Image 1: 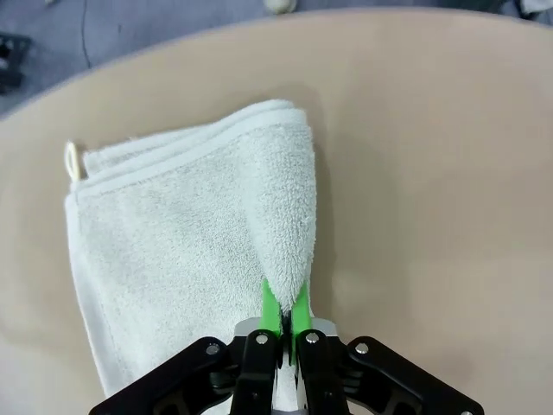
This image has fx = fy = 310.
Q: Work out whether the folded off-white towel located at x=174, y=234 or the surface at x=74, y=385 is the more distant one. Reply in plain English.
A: It would be the surface at x=74, y=385.
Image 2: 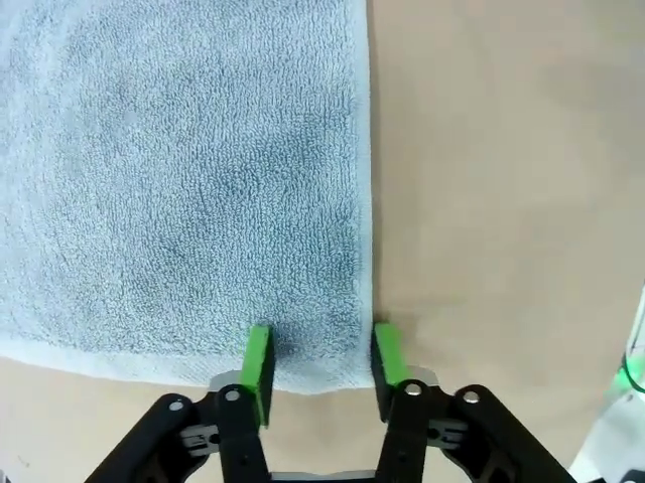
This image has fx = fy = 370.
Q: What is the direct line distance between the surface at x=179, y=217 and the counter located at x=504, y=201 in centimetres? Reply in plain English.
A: Estimated: 13.1 cm.
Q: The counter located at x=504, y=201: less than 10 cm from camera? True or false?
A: False.
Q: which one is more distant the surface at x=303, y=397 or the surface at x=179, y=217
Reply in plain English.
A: My answer is the surface at x=303, y=397.
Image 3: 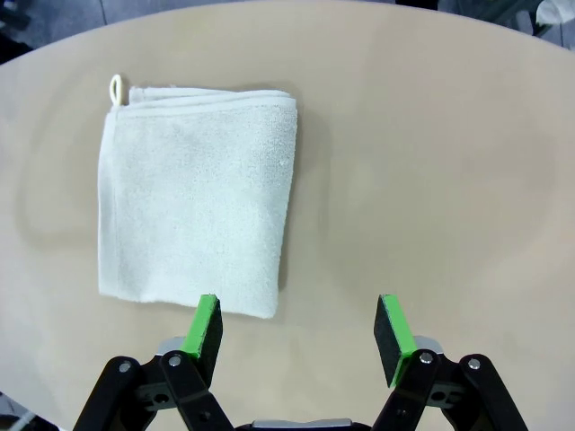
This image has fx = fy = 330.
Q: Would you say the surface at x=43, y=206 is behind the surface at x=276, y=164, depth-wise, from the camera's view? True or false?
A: True.
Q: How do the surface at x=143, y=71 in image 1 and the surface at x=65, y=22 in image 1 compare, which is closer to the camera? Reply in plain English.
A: The surface at x=143, y=71 in image 1 is nearer.
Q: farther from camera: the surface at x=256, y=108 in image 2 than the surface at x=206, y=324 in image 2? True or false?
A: False.
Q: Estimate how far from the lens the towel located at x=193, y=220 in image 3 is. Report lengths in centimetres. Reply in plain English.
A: Its depth is about 28.5 cm.
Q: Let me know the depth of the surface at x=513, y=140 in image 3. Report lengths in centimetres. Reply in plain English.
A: That's 24.0 cm.
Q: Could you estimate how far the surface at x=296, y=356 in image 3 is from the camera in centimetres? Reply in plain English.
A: Depth: 29.8 cm.
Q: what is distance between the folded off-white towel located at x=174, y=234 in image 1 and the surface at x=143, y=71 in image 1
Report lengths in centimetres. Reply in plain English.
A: Just about 11.8 cm.
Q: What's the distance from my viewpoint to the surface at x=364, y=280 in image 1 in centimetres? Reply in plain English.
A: Maybe 17.5 cm.
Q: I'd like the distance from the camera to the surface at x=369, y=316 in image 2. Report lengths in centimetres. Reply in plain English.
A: I'd say 15.1 cm.
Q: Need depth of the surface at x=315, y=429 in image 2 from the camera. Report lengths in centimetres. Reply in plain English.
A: I'd estimate 17.4 cm.
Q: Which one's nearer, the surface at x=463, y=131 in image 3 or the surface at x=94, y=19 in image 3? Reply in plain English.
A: That would be the surface at x=463, y=131 in image 3.
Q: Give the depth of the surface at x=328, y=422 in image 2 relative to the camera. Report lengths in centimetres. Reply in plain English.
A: It's roughly 17.2 cm from the lens.
